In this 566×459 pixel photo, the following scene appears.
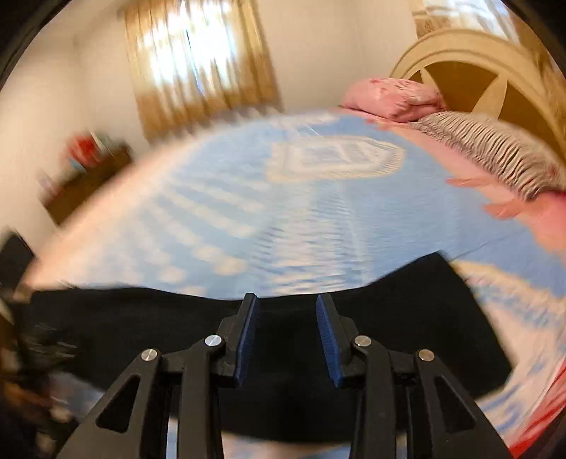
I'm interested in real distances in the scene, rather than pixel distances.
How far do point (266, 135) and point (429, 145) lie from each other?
63.9 centimetres

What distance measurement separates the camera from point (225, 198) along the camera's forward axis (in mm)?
411

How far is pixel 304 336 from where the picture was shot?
0.448ft

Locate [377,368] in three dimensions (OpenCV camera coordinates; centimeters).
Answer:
(3.0, 4.0, 5.7)

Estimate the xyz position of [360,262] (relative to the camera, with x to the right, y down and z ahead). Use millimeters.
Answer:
(80, 21, 222)

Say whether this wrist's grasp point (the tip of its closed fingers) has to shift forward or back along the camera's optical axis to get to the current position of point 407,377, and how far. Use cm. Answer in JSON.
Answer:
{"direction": "back", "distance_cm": 7.3}

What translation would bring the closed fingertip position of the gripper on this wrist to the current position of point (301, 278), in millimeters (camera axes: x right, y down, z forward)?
(15, 0, 92)

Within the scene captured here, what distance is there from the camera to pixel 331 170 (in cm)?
42.7

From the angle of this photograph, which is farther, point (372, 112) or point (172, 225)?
point (372, 112)

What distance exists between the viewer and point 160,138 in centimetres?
200.8

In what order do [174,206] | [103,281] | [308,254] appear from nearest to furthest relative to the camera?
[308,254] → [103,281] → [174,206]

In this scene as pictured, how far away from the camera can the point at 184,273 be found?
0.27 m

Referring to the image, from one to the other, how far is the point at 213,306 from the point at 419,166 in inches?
18.10

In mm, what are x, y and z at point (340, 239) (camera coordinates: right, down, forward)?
(66, -4, 256)

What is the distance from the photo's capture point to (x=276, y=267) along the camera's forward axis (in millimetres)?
241

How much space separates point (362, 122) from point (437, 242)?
0.75 meters

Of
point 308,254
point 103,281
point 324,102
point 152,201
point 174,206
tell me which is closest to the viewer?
point 308,254

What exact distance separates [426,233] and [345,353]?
231mm

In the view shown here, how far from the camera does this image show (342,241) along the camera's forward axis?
253 mm

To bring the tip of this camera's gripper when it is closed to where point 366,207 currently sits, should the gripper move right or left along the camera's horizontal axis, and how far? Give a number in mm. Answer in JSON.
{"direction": "right", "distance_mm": 117}

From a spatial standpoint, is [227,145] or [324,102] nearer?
[227,145]

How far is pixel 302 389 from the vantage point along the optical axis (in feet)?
0.36

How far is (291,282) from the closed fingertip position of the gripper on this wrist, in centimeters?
9.2

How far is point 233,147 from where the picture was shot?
0.76 m

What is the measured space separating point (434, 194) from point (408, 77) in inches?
51.43

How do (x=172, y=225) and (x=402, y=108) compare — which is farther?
(x=402, y=108)

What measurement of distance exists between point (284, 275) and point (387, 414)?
194 mm
